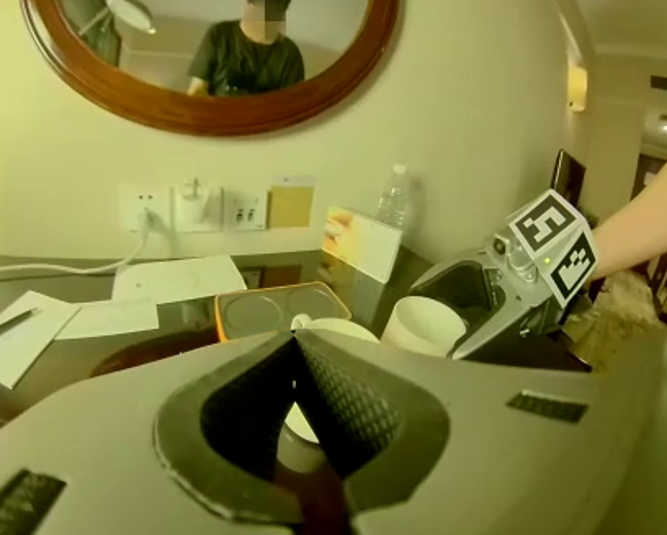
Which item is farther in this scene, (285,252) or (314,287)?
(285,252)

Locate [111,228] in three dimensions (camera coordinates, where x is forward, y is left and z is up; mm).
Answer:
(338, 398, 51)

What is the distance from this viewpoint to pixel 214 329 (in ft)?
1.026

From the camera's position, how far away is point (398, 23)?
42.0 cm

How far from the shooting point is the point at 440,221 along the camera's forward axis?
829mm

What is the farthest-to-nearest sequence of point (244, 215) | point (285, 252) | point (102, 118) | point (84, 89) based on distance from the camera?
point (285, 252)
point (244, 215)
point (102, 118)
point (84, 89)

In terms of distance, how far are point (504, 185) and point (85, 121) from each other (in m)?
1.429

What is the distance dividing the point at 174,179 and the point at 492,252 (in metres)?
0.492

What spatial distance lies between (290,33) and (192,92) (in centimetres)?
22.0

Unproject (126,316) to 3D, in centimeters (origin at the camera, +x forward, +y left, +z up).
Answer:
(27.4, 27.4, -8.3)

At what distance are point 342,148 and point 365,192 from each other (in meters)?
0.132

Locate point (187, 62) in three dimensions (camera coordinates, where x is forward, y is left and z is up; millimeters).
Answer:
(265, 230, 325)

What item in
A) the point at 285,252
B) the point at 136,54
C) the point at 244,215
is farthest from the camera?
the point at 285,252

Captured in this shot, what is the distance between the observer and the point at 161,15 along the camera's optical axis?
7.91 inches

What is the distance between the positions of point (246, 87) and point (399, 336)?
0.442 m

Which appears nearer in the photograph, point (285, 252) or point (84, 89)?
point (84, 89)

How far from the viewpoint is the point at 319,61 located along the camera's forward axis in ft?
1.221

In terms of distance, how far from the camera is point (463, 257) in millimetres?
306

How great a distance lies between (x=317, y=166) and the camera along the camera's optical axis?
19.61 inches

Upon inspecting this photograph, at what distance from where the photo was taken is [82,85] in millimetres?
186

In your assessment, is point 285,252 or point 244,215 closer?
point 244,215

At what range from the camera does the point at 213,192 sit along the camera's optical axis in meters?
0.408

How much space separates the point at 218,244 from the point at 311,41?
0.452 meters
